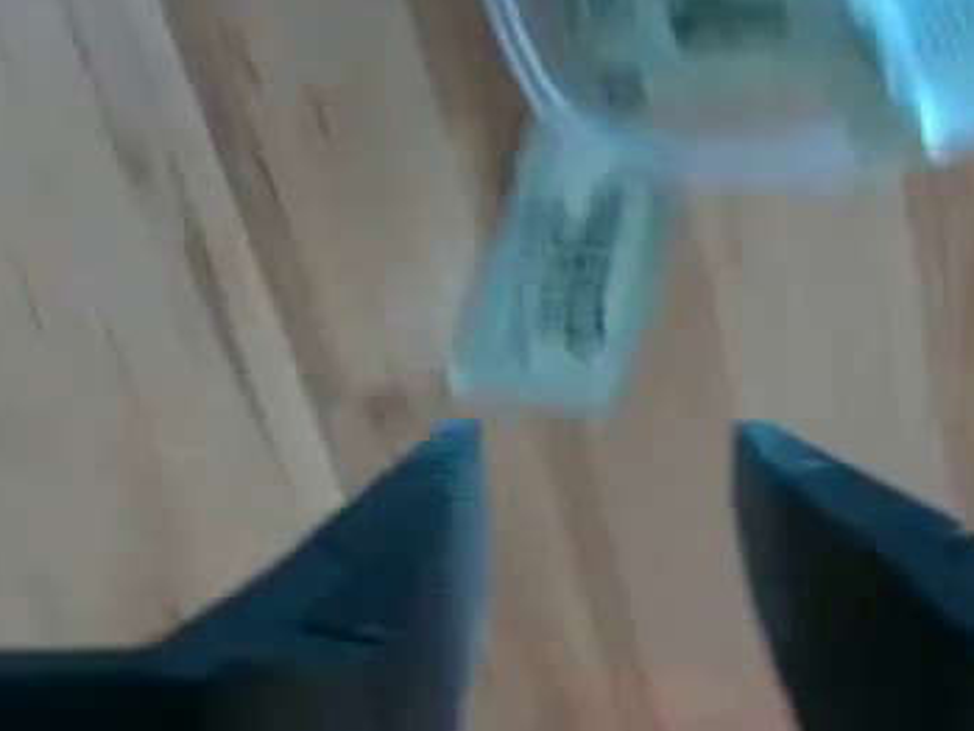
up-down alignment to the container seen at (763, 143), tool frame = Up 2.2 cm
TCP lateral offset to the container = Right 3.6 cm
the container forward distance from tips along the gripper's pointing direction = 8.2 cm
